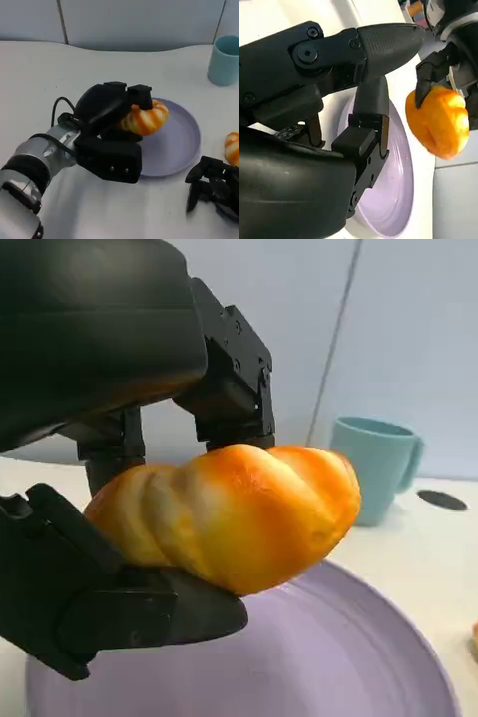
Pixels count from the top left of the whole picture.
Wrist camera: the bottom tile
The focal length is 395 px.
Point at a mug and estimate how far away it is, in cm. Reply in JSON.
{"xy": [376, 467], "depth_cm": 36.5}
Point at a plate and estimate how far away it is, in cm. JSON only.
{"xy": [337, 656], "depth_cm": 22.0}
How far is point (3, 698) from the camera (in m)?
0.174
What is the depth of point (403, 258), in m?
0.418
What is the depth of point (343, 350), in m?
0.455
